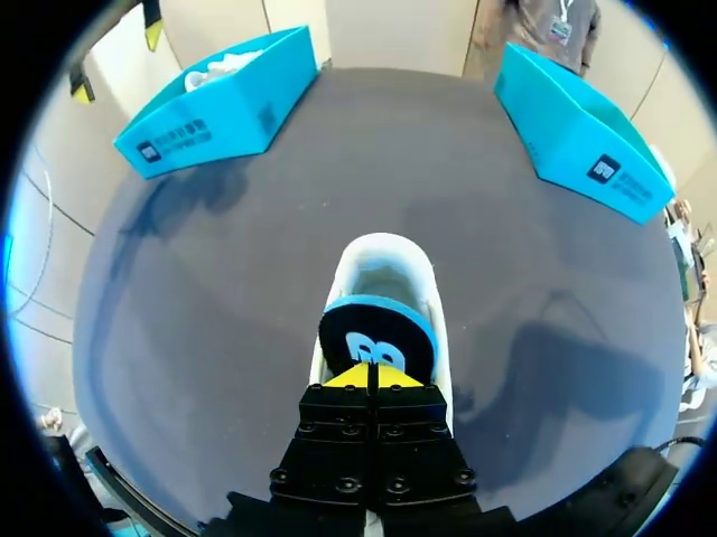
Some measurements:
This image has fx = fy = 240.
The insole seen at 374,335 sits ninety-nine millimetres from the camera.
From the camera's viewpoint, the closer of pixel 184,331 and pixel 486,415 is pixel 486,415.
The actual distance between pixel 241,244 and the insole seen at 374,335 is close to two hundred fifteen millimetres.
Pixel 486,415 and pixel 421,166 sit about two hundred eighty-nine millimetres from each other.
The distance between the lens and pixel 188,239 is two hundred forty-four millimetres.
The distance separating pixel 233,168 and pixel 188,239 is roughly one hundred twenty-five millimetres.
